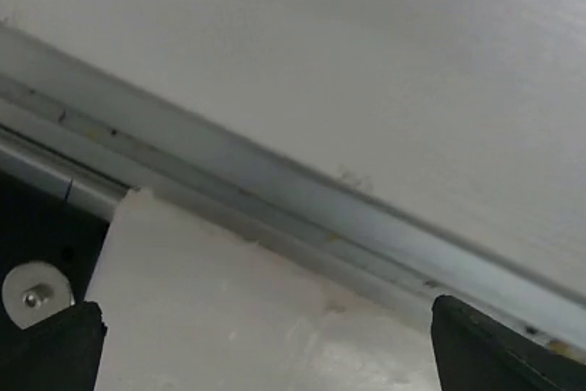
(1) How distant is the metal disc from the gripper fingertips? [centimetres]
Solution: The separation between the fingertips and the metal disc measures 11.5 cm.
